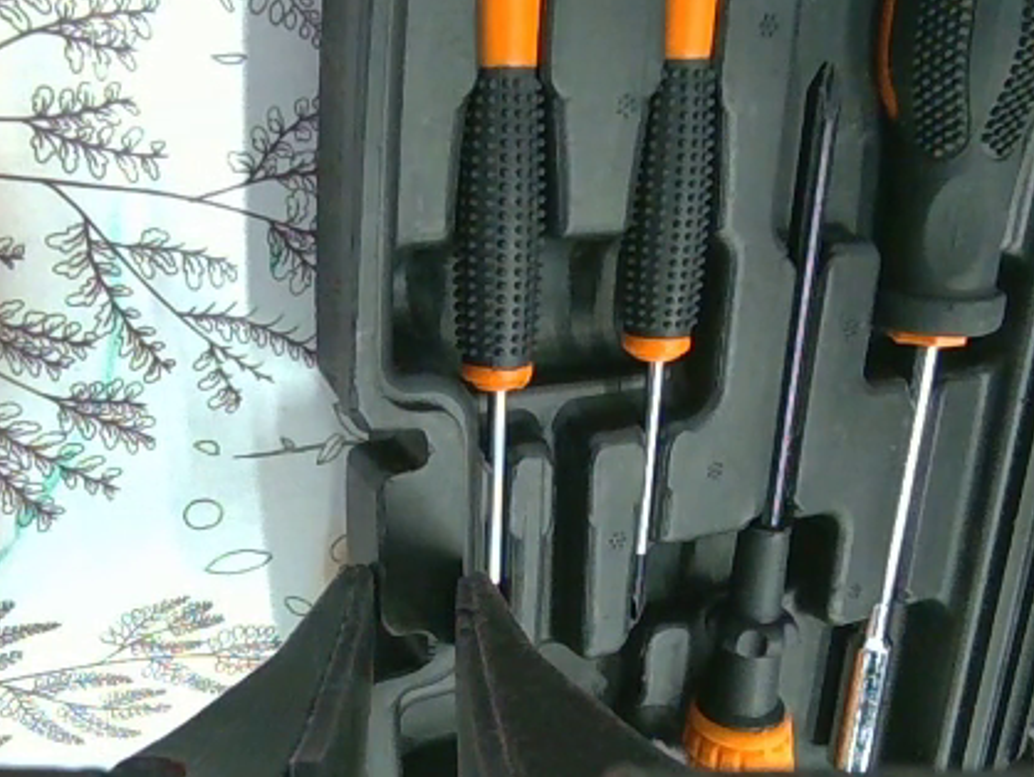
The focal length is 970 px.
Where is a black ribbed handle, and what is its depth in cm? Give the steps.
Location: (656, 288)
Opposite edges: (649, 338), (697, 60)
Apparent span = sqrt((697 - 649)^2 + (338 - 60)^2) = 282 px
Physical span: about 4.1 cm
Distance from the camera = focal length * physical span / apparent span = 970 * 4.1 / 282 = 14.1 cm
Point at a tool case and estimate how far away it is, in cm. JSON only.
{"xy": [990, 691], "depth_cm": 20.9}
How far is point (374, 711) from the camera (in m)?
0.150
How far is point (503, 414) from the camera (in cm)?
14.6
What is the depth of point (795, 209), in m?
0.161
